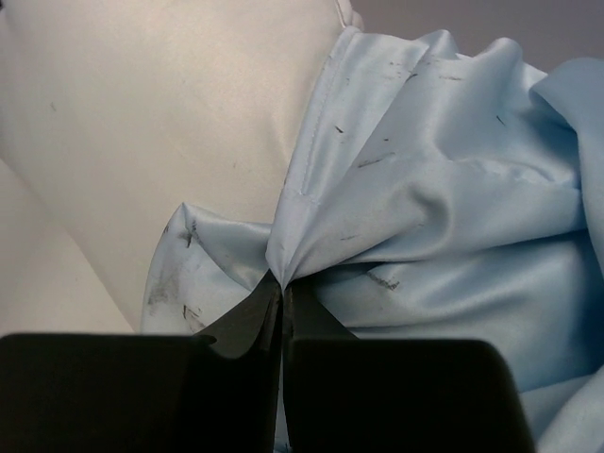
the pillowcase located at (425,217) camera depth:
5.7 inches.
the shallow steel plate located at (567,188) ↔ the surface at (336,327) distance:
Can't see any shallow steel plate.
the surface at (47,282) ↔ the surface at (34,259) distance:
1.4 inches.
